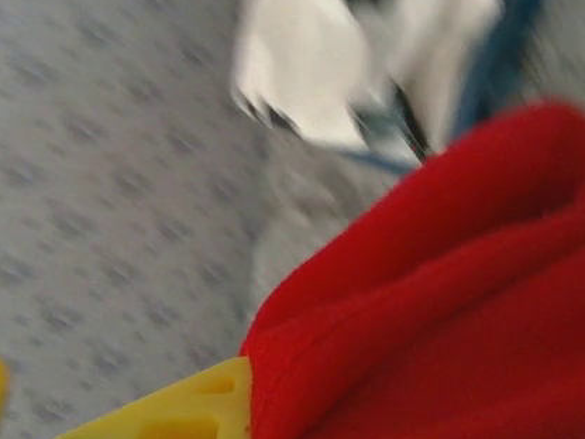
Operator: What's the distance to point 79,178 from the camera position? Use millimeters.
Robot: approx. 644 mm
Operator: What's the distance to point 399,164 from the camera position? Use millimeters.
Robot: approx. 439 mm
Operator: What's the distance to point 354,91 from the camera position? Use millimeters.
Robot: approx. 425 mm
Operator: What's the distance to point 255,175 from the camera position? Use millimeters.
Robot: approx. 761 mm
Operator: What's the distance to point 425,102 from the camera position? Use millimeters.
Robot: approx. 391 mm
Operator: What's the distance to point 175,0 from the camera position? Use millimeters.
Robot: approx. 666 mm
